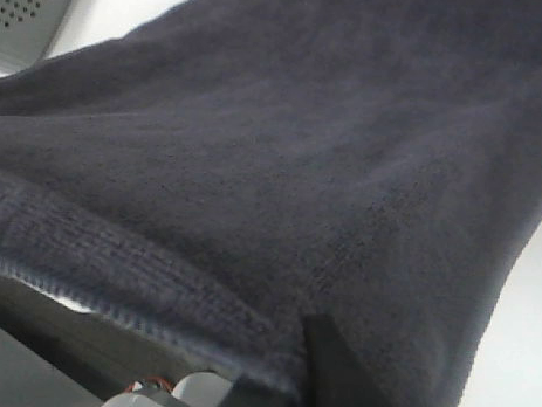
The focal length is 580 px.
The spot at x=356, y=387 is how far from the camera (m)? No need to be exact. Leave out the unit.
0.09
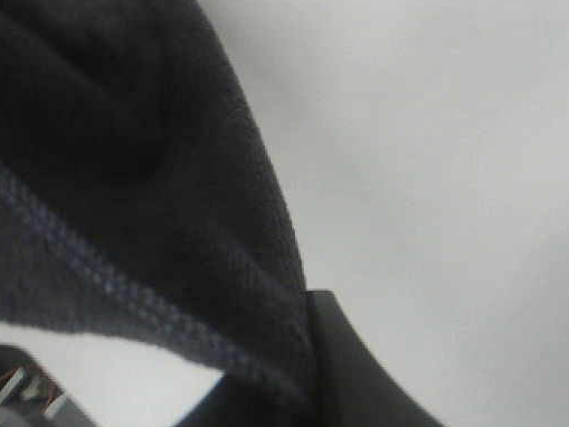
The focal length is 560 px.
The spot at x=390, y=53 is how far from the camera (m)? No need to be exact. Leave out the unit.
0.47
